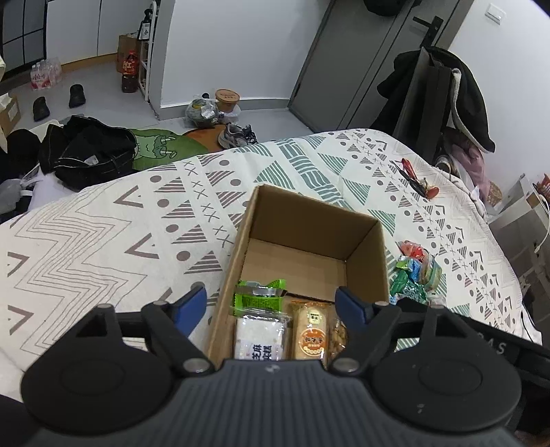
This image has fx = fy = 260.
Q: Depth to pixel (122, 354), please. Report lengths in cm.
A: 5.7
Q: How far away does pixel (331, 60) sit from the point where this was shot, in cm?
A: 131.0
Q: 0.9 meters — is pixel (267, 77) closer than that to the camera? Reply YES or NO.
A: NO
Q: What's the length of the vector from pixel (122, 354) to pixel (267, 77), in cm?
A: 167.8
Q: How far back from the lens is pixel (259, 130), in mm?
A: 1430
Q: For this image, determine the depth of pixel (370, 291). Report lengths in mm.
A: 269
